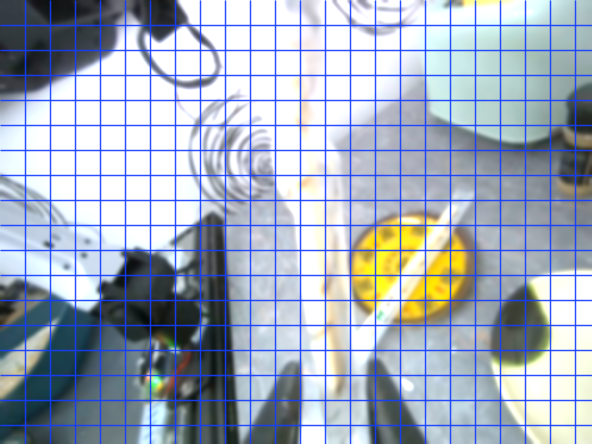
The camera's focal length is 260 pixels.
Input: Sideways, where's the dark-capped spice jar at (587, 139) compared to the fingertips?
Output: 236 millimeters to the right.
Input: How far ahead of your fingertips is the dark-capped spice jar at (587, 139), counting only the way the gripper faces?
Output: 191 millimeters.
